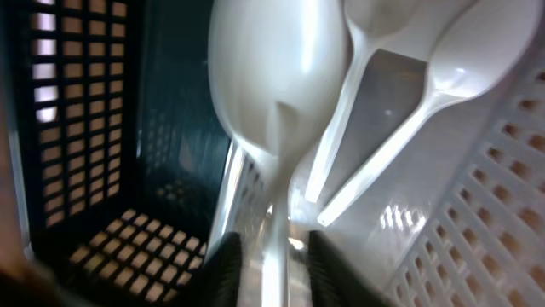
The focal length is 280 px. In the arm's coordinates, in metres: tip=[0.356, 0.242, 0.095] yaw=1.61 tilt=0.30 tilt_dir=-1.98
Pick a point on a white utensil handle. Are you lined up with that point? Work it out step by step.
White utensil handle: pixel (366, 175)
Spot straight below the gripper: (311, 160)
Error right in the image ≈ 0.037 m
Error up in the image ≈ -0.007 m
Image right, in the arm's axes = (cos(yaw), sin(yaw)) = (cos(1.61), sin(1.61)) = (-0.039, 0.999)
Image up, in the arm's axes = (-sin(yaw), cos(yaw)) = (-0.999, -0.039)
Move = error right × image right + error up × image up = 0.037 × (-0.039, 0.999) + (-0.007) × (-0.999, -0.039) = (0.006, 0.037) m
Target = tip + move = (0.356, 0.242) + (0.006, 0.037) = (0.362, 0.279) m
Length of the move = √(0.006² + 0.037²) = 0.037 m
Lined up (within 0.02 m)? 0.037 ≥ 0.02, so no
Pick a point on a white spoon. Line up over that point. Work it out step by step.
White spoon: pixel (483, 43)
Spot straight below the gripper: (311, 160)
Error right in the image ≈ 0.086 m
Error up in the image ≈ 0.073 m
Image right, in the arm's axes = (cos(yaw), sin(yaw)) = (cos(1.61), sin(1.61)) = (-0.039, 0.999)
Image up, in the arm's axes = (-sin(yaw), cos(yaw)) = (-0.999, -0.039)
Move = error right × image right + error up × image up = 0.086 × (-0.039, 0.999) + 0.073 × (-0.999, -0.039) = (-0.076, 0.083) m
Target = tip + move = (0.356, 0.242) + (-0.076, 0.083) = (0.280, 0.325) m
Length of the move = √((-0.076)² + 0.083²) = 0.113 m
Lined up already (within 0.02 m)? 0.113 ≥ 0.02, so no
